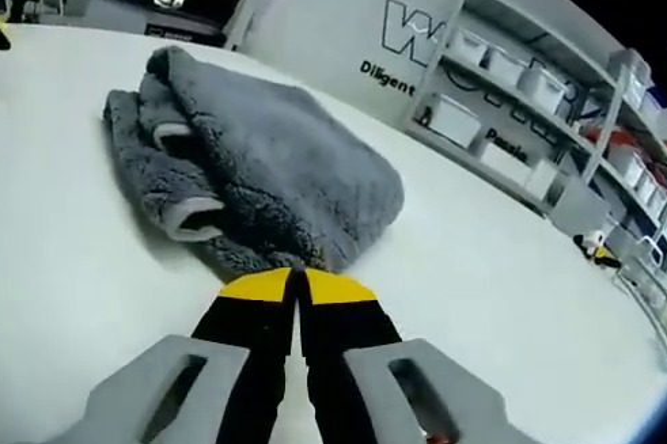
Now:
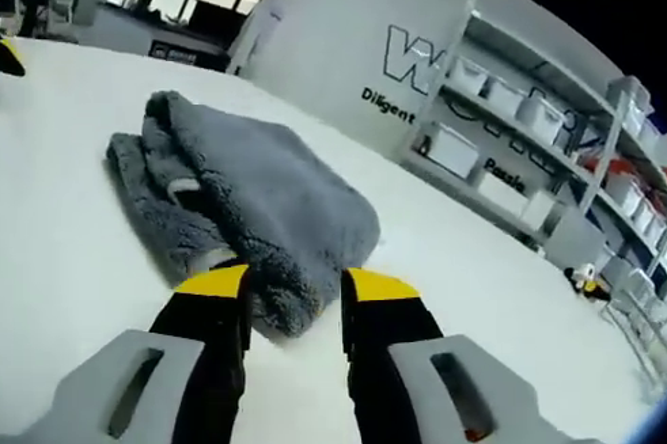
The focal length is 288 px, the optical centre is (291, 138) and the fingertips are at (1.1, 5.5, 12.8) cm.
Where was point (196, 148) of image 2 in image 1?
[188, 93]
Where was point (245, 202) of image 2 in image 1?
[238, 147]
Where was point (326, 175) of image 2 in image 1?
[342, 133]
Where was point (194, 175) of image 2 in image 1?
[186, 120]
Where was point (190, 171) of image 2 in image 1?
[182, 117]
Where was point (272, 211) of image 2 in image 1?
[272, 160]
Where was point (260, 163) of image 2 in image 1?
[264, 115]
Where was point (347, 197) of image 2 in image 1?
[367, 155]
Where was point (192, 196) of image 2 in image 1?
[180, 141]
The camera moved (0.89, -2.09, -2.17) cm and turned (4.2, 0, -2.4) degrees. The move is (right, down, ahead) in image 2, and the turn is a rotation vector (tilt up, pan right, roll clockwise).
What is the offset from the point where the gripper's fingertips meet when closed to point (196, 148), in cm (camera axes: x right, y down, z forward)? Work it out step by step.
Match in image 1: (188, 93)
Lens distortion: too large to triangulate
Depth by eye ≈ 19.3 cm
Right of the camera ≈ -6.6 cm
Down from the camera ≈ 0.7 cm
Offset = (right, down, depth) − fingertips = (-6.6, 0.7, 19.3) − (1.1, 5.5, 12.8) = (-7.7, -4.8, 6.5) cm
Would closing now pinch that exact spot? no
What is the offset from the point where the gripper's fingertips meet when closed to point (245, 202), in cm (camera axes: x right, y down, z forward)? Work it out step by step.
Match in image 1: (238, 147)
Lens distortion: too large to triangulate
Depth by eye ≈ 17.8 cm
Right of the camera ≈ -2.9 cm
Down from the camera ≈ 4.1 cm
Offset = (right, down, depth) − fingertips = (-2.9, 4.1, 17.8) − (1.1, 5.5, 12.8) = (-4.0, -1.4, 5.0) cm
Would closing now pinch that exact spot? no
